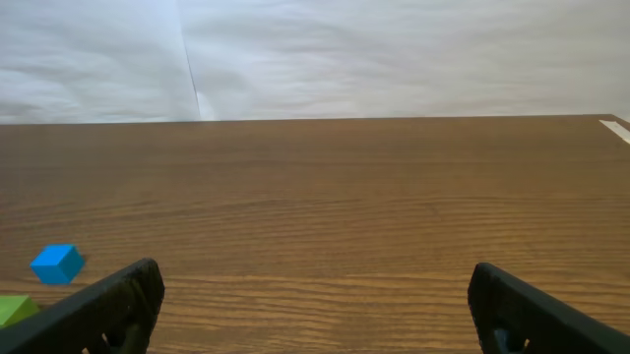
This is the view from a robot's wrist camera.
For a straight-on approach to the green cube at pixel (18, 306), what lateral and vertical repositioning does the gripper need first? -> left: 24.0 cm; down: 13.8 cm
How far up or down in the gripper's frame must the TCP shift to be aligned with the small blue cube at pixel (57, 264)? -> down: 13.7 cm
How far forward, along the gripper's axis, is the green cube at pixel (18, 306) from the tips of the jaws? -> ~10.1 cm
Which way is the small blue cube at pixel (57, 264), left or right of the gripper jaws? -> left
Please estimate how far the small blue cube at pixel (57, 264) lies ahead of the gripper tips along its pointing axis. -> ~14.9 cm
